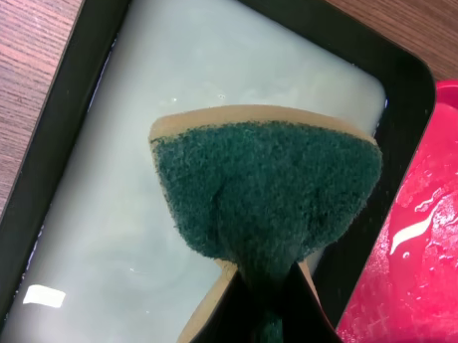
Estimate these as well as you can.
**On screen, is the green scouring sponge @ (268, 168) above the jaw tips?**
Yes.

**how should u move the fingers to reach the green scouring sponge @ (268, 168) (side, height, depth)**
Right by 1 millimetre, up by 40 millimetres and back by 7 millimetres.

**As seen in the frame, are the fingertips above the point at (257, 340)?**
Yes.

